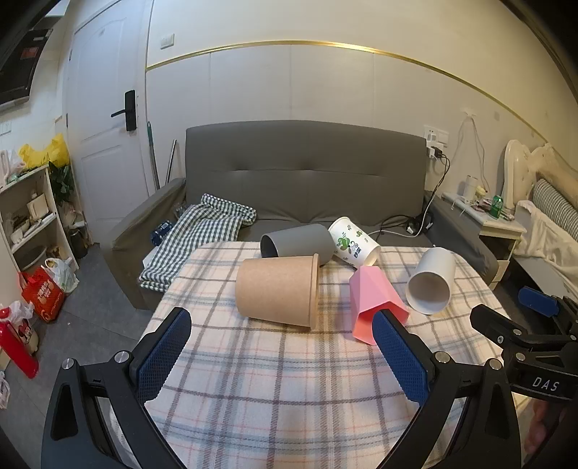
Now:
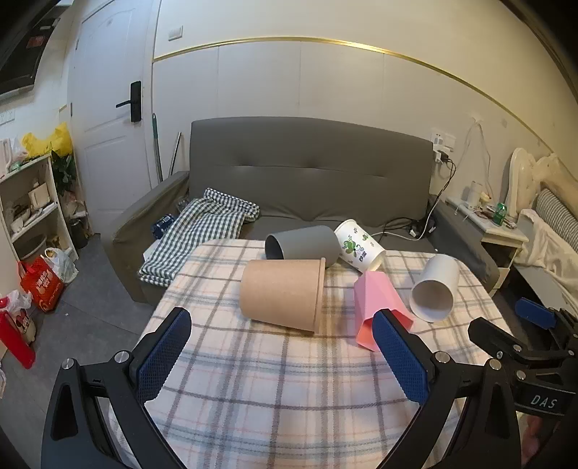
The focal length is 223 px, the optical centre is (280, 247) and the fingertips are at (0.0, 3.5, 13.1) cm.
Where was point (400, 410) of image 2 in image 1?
[401, 403]
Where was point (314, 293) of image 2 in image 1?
[307, 288]
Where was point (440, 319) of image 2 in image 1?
[438, 311]
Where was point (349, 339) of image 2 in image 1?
[346, 334]
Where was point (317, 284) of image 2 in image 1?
[310, 279]
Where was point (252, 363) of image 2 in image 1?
[250, 360]
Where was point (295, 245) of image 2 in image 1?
[289, 244]
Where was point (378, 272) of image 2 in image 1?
[373, 267]
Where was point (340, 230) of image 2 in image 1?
[334, 228]
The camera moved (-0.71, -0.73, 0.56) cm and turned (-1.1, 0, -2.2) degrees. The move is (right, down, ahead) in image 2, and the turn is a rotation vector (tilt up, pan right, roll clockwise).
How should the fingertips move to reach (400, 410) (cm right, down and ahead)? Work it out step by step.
In image 1: (401, 403)
Lens distortion: too large to triangulate
Estimated depth: about 15.7 cm
Right of the camera: about 12.3 cm
Down from the camera: about 16.8 cm
From the fingertips = (right, down, depth) - fingertips = (12.3, 16.8, 15.7) - (0.0, 3.5, 13.1) = (12.3, 13.3, 2.6) cm
Would the fingertips close on that exact spot? no
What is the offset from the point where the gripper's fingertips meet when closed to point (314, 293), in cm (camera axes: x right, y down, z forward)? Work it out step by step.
In image 1: (307, 288)
Lens distortion: small
Without the rotation = (307, 288) rotated by (1.1, 0, 2.2) degrees = (305, 285)
Parallax in x = 305 - 314 = -9 px, too small to triangulate
Estimated depth: about 21.1 cm
Right of the camera = (x - centre x) * depth / focal length = (314 - 280) * 21.1 / 223 = 3.2 cm
Down from the camera = (y - centre y) * depth / focal length = (293 - 247) * 21.1 / 223 = 4.4 cm
From the fingertips = (right, down, depth) - fingertips = (3.2, 4.4, 21.1) - (0.0, 3.5, 13.1) = (3.2, 0.9, 8.0) cm
Would the fingertips close on that exact spot? no
